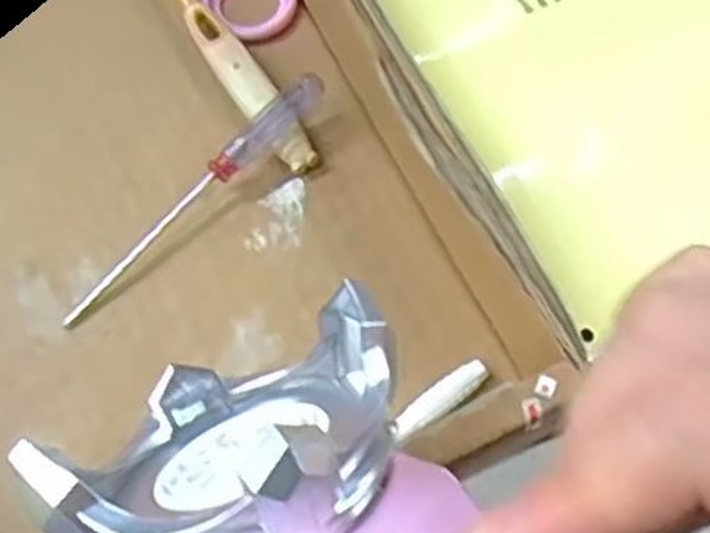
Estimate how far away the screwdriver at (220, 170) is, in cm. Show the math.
Edge pixels: (63, 320), (322, 86)
True size across the view ≈ 12.5 cm
Size in pixels = √((322 - 63)² + (320 - 86)²) = 349 px
Focal length ≈ 940 px
Distance from the camera = focal length × true size / size in pixels = 940 × 12.5 / 349 = 33.7 cm
